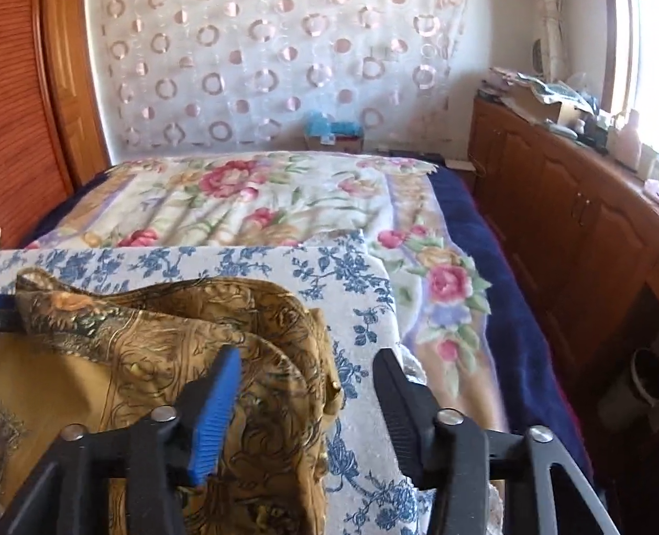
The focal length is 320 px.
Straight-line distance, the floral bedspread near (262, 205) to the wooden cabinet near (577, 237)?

1.105 m

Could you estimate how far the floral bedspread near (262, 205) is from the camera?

0.921 m

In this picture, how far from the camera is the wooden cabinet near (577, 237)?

0.921 m

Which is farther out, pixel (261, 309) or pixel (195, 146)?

pixel (195, 146)

